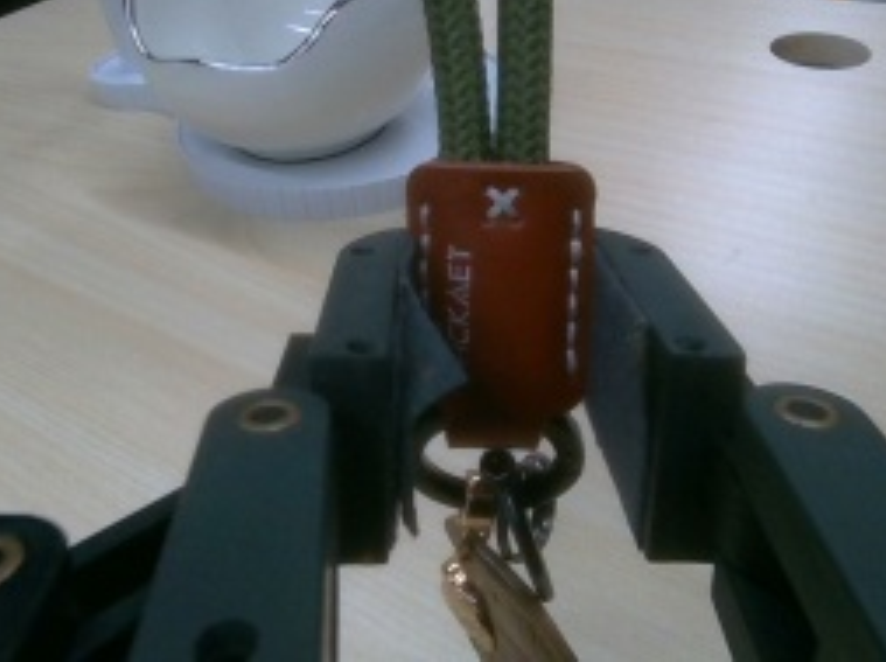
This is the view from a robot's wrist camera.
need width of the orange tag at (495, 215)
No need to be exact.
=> Around 2 cm
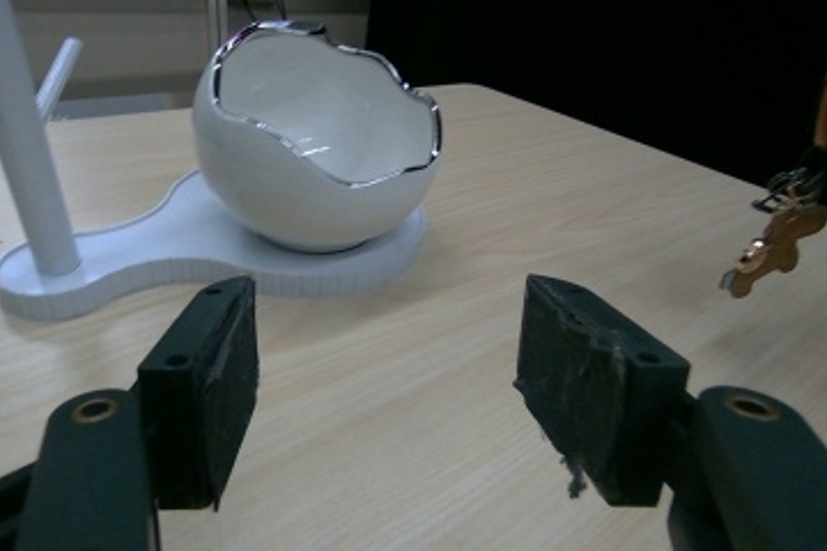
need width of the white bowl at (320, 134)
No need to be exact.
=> Around 12 cm
